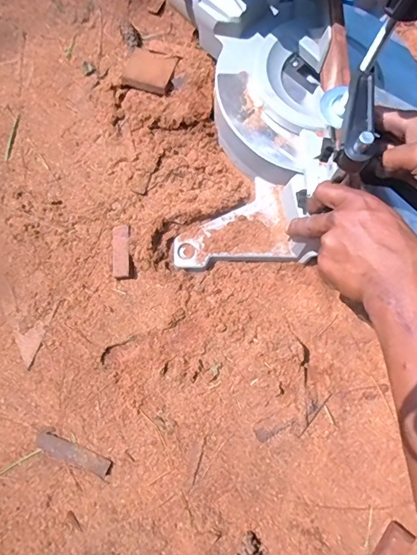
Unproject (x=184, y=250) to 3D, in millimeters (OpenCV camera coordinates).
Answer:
(-29, -33, 504)

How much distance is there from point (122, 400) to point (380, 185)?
1.268ft

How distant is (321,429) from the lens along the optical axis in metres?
0.473

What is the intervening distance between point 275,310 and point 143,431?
8.25 inches

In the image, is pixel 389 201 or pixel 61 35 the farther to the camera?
pixel 61 35

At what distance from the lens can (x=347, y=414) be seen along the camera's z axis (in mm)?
478

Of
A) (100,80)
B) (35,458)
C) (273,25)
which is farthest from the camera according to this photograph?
(100,80)

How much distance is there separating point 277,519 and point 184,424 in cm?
14.4

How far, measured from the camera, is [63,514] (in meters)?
0.446

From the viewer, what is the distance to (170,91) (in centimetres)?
56.1

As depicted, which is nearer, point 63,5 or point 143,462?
point 143,462

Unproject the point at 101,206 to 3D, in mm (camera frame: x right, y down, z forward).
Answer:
(-138, -91, 525)

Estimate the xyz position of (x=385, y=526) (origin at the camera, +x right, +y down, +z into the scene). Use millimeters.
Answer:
(196, 276, 450)

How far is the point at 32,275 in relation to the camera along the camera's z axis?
49.7 centimetres

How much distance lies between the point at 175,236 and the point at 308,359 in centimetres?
22.1

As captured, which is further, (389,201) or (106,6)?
(106,6)

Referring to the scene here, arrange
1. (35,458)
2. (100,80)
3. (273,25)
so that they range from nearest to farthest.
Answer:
1. (35,458)
2. (273,25)
3. (100,80)

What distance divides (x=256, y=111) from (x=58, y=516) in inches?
20.30

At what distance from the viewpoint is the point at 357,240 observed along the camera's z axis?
35.4 centimetres

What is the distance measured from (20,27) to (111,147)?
239mm

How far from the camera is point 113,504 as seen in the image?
0.449m

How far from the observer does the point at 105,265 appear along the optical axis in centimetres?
50.5

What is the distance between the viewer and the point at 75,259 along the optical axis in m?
0.505
